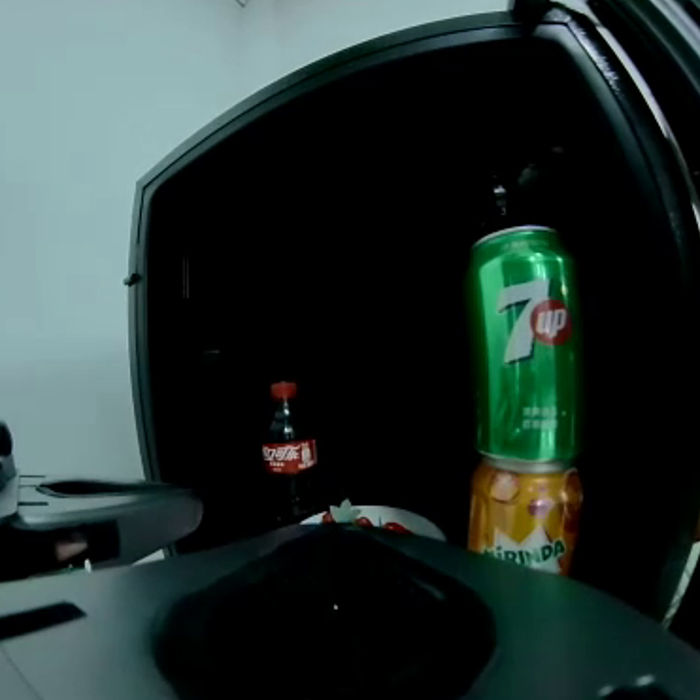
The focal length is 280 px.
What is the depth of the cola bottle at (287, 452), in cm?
28.5
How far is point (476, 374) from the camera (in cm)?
13.9
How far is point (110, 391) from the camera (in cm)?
41.7
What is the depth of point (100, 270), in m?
0.394
